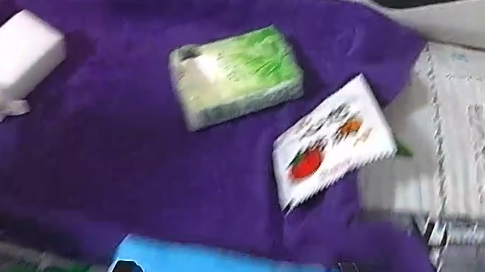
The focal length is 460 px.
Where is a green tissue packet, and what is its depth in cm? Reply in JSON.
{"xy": [248, 72], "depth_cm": 28.2}
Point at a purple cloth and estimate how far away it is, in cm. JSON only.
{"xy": [104, 162], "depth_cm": 28.1}
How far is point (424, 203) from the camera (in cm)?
24.3
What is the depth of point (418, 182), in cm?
25.1
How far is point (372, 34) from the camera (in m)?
0.280
